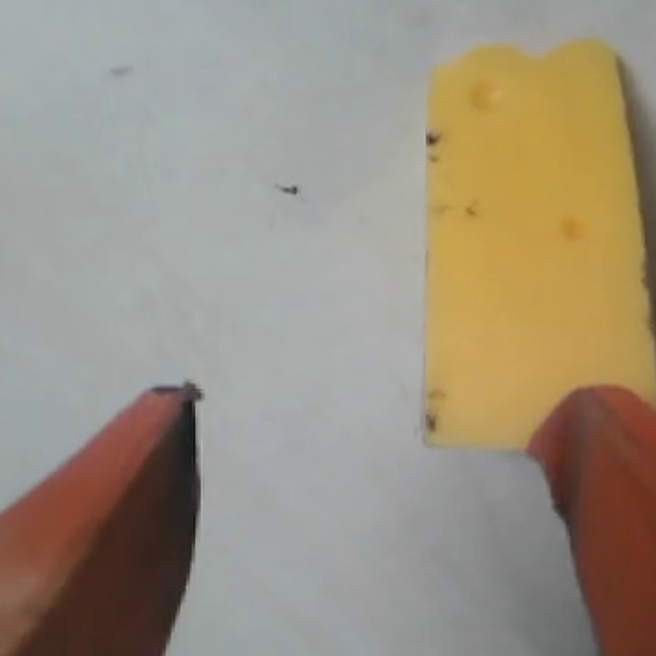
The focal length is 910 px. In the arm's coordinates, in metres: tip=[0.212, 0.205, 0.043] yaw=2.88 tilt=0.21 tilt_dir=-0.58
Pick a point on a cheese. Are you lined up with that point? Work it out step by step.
Cheese: at (537, 301)
Spot straight below the gripper: (406, 403)
Error right in the image ≈ 0.018 m
Error up in the image ≈ 0.014 m
Image right, in the arm's axes = (cos(yaw), sin(yaw)) = (cos(2.88), sin(2.88)) = (-0.966, 0.259)
Image up, in the arm's axes = (-sin(yaw), cos(yaw)) = (-0.259, -0.966)
Move = error right × image right + error up × image up = 0.018 × (-0.966, 0.259) + 0.014 × (-0.259, -0.966) = (-0.021, -0.009) m
New position = tip + move = (0.212, 0.205) + (-0.021, -0.009) = (0.191, 0.196) m
Distance to move = √((-0.021)² + (-0.009)²) = 0.023 m
Lined up (within 0.02 m)? 0.023 ≥ 0.02, so no
